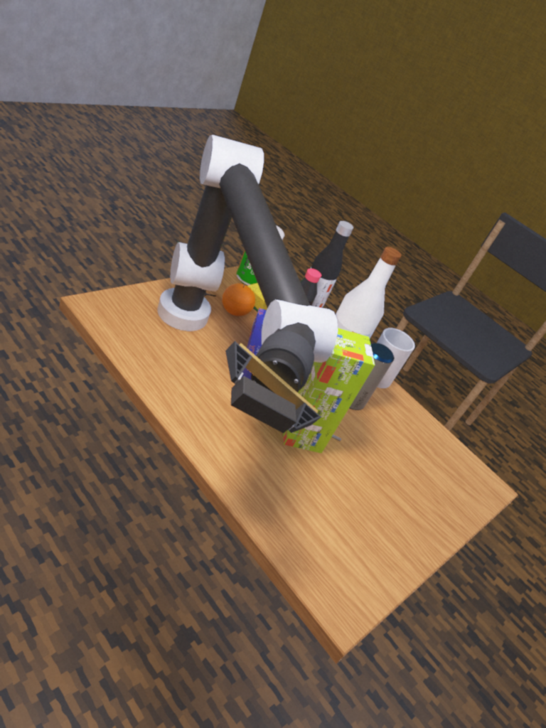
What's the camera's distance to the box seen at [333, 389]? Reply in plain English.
The scene depth at the box seen at [333, 389] is 36.0 inches.

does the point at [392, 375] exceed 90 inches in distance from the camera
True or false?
False

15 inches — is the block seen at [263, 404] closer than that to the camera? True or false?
False

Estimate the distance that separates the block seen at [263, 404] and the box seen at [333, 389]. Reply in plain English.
Taking depth into account, the block seen at [263, 404] and the box seen at [333, 389] are 11.5 inches apart.

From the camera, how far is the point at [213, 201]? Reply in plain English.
The point at [213, 201] appears at a camera distance of 38.0 inches.

